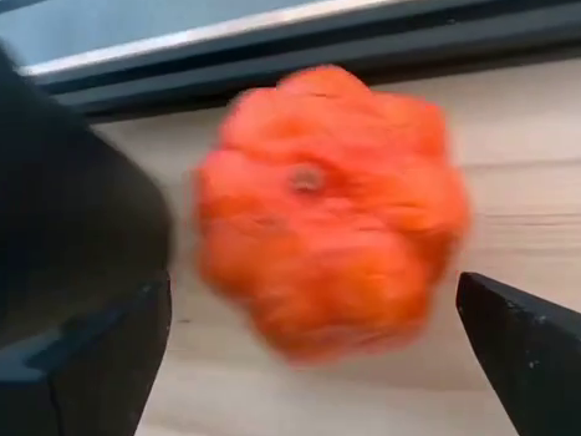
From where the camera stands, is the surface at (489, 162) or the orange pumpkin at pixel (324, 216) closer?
The orange pumpkin at pixel (324, 216), it seems.

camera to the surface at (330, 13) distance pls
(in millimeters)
Somewhere near 154mm.

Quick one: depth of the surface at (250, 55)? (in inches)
Close to 6in.

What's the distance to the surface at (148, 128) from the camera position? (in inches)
It's roughly 8in from the lens.

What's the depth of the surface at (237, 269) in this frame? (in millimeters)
Approximately 97mm.

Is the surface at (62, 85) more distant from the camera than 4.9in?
yes

